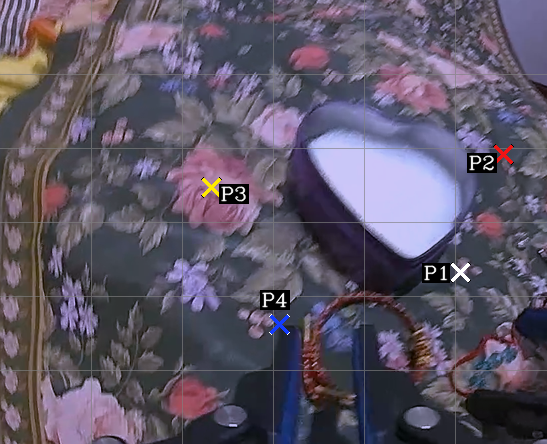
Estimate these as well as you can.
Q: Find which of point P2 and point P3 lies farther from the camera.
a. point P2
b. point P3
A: a
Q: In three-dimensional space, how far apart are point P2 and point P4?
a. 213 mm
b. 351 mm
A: a
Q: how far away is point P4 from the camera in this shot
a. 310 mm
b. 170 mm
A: b
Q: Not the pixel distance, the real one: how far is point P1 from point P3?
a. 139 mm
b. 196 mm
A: a
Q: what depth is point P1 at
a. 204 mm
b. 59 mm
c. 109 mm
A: a
